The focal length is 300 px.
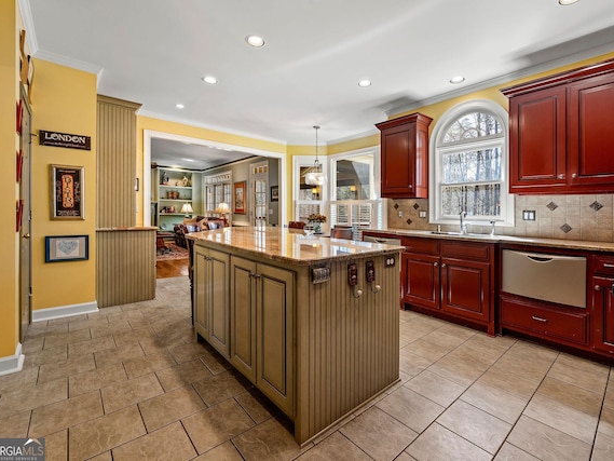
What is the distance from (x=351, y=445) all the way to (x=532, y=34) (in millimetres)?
3507

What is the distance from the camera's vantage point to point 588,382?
2.08 meters

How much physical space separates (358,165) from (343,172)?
1.41ft

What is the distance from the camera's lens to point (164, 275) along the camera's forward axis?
584 cm

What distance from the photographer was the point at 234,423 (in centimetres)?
174

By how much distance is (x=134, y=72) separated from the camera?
362 cm

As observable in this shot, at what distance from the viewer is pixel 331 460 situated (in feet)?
4.77

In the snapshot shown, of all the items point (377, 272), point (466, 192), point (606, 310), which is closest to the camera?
point (377, 272)

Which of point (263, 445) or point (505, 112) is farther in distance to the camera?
point (505, 112)

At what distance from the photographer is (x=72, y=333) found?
10.1ft

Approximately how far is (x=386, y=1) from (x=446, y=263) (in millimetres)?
2486

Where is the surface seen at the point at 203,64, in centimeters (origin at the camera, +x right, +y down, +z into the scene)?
(-112, -182, 339)

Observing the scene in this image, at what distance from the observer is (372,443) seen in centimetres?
156

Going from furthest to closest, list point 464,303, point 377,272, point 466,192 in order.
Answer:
point 466,192, point 464,303, point 377,272

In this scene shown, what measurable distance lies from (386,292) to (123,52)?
11.3 ft

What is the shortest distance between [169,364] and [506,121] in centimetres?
418

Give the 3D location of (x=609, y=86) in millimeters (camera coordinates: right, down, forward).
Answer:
(2561, -1215, 2457)

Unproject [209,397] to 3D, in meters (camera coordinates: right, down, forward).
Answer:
(-0.62, 1.07, 1.99)

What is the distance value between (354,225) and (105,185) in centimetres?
418

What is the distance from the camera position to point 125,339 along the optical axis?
2936 millimetres

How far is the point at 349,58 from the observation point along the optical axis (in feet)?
10.4

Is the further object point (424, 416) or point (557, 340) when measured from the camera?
point (557, 340)

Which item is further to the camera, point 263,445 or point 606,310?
point 606,310
